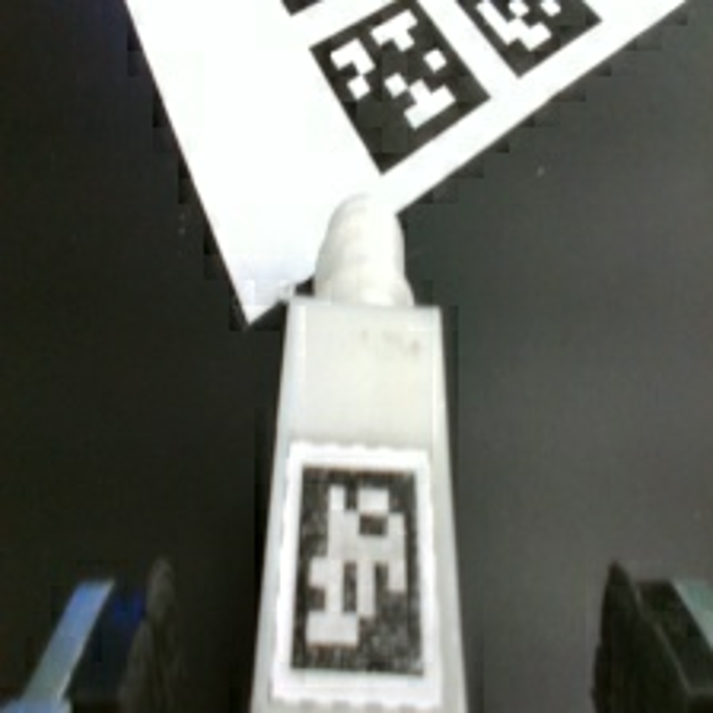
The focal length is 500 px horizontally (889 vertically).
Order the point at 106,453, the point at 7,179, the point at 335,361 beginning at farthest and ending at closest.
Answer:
the point at 7,179 → the point at 106,453 → the point at 335,361

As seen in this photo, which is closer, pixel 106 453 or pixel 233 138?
pixel 106 453

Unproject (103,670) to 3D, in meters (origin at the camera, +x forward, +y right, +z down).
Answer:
(0.067, -0.034, 0.024)

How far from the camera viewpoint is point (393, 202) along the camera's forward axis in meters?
0.158

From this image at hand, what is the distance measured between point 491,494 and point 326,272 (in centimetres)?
4.9

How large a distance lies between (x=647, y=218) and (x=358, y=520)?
0.124 m

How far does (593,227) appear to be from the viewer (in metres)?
0.156

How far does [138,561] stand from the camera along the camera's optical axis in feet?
0.364

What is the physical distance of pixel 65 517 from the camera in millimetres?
115

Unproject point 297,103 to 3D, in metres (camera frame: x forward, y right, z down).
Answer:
(0.175, -0.022, -0.049)

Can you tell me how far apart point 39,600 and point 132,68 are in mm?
114

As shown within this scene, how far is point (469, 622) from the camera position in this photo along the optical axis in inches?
4.26

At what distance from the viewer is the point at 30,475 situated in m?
0.118

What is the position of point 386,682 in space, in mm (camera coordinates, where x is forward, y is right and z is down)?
(73, 4, 27)

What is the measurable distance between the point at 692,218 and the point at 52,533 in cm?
18.6

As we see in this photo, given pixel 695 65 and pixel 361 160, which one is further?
pixel 695 65

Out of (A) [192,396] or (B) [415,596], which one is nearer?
(B) [415,596]

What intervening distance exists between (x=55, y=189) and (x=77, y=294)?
2.9 centimetres

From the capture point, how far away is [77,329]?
0.135m

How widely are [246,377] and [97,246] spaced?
54mm

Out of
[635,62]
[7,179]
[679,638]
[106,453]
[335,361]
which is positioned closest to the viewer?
[679,638]

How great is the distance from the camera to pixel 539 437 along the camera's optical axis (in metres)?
0.127

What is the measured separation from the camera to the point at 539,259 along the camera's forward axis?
5.91 inches
